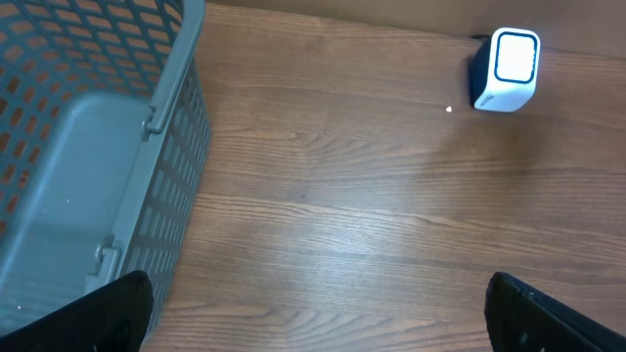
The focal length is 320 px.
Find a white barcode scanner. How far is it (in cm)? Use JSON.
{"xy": [505, 64], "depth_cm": 54.5}
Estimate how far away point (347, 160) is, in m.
0.549
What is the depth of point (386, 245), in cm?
51.3
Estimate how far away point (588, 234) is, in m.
0.548
